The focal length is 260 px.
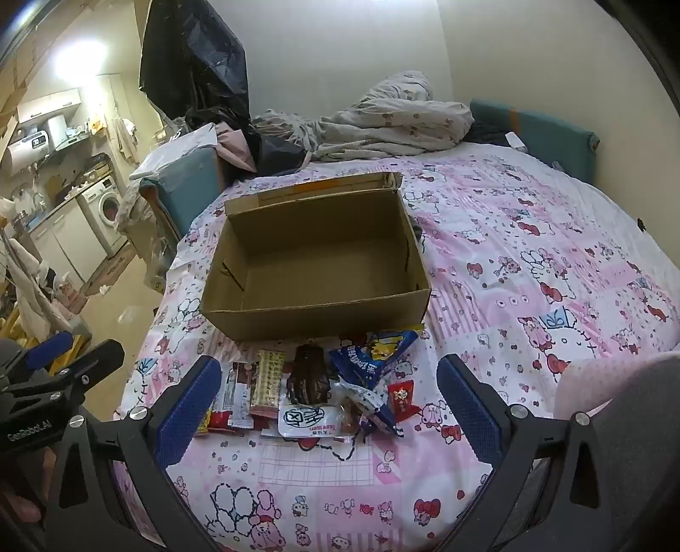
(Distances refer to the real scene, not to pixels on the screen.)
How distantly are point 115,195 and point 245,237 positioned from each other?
9.698 ft

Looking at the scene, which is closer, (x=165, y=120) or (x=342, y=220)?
(x=342, y=220)

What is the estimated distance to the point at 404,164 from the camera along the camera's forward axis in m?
0.844

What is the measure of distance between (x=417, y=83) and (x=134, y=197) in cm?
142.3

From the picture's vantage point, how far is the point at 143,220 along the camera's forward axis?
783 mm

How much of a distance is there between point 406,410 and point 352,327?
0.130 m

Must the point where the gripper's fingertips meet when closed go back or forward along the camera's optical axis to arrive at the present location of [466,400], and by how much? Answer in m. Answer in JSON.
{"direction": "back", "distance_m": 0.053}

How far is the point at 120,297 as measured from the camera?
1443 millimetres

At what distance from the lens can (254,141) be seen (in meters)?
1.039

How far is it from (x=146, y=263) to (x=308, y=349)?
882 mm

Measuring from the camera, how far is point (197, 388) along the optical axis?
8.5 cm

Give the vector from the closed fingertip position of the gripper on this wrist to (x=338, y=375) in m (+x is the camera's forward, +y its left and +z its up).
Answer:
(0.173, -0.010, -0.075)

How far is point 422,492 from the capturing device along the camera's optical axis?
0.574 feet

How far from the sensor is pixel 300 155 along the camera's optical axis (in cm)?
105.7

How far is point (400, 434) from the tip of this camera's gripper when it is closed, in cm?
16.0

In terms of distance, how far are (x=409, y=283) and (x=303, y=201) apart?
0.202m

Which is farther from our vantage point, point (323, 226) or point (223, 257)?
point (323, 226)

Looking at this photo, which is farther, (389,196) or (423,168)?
(423,168)

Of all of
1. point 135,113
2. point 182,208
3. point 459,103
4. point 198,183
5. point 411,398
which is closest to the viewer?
point 411,398

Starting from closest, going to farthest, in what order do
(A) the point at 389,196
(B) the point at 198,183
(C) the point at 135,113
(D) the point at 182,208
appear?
(A) the point at 389,196
(D) the point at 182,208
(B) the point at 198,183
(C) the point at 135,113

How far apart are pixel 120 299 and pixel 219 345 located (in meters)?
1.664

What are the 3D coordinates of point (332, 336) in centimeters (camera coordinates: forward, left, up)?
(36.2, -0.4, -7.5)

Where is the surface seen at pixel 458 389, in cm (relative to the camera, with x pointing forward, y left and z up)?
(8.3, -4.8, -4.0)

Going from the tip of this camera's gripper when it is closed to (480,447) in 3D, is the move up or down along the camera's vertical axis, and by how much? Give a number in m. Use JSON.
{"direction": "down", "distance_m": 0.017}

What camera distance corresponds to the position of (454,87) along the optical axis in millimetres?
1281

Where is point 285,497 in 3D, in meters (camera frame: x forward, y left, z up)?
(0.193, 0.044, -0.213)

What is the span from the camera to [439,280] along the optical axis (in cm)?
39.0
